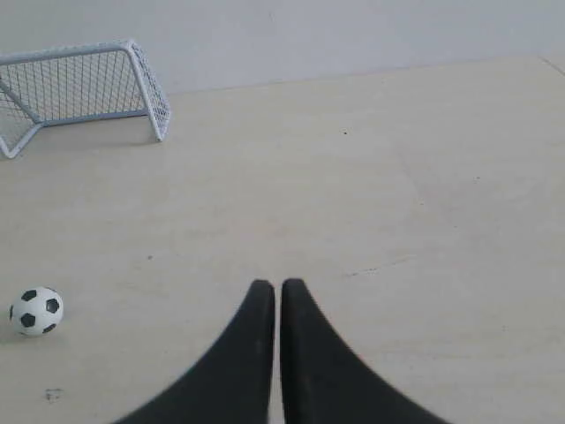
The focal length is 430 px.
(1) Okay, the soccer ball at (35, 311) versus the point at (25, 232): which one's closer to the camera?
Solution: The soccer ball at (35, 311) is nearer the lens.
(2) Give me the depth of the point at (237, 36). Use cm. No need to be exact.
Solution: Roughly 63 cm.
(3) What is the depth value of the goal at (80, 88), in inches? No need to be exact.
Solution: It's about 25 in away.
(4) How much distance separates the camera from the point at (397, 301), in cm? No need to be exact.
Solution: It's about 32 cm away.
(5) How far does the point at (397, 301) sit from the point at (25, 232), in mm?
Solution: Straight line: 362 mm.
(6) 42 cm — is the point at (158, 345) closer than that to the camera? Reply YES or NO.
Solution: YES
